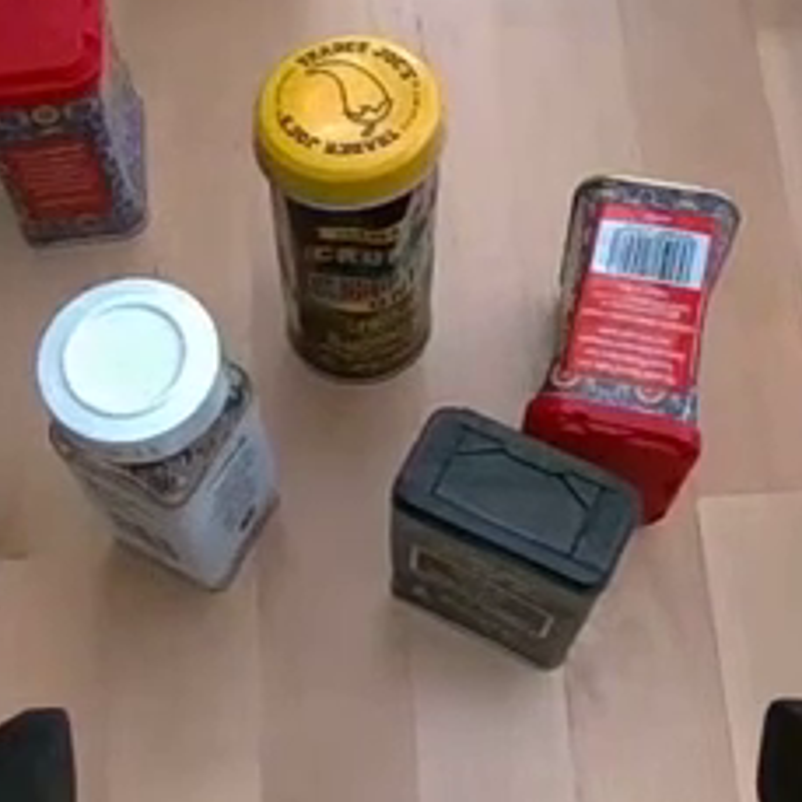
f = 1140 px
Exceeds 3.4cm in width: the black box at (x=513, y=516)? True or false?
true
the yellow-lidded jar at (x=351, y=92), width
42mm wide.
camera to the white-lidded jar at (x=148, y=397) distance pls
That's 270mm.
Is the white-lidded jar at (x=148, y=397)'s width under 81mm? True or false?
true
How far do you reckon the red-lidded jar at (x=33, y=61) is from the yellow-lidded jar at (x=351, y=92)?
Estimated: 106mm.
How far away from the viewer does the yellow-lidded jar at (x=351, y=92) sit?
Maybe 292mm.
